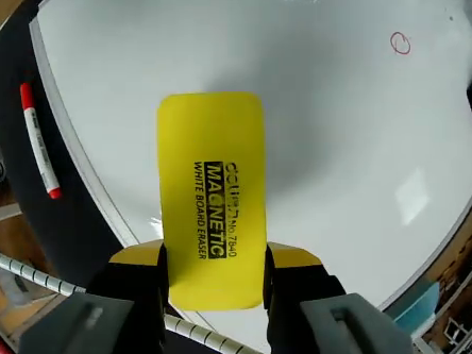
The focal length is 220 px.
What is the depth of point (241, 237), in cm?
8.7
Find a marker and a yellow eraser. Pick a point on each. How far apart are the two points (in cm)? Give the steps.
Marker: at (38, 148), depth ≈ 18.4 cm
Yellow eraser: at (212, 132), depth ≈ 9.0 cm
Difference across the image ≈ 18.7 cm
Depth difference = 18.4 − 9.0 = 9.4 cm
Straight-line distance = √(difference across the image² + depth difference²) = √(18.7² + 9.4²) = 20.9 cm
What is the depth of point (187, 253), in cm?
8.7
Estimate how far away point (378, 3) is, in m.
0.168
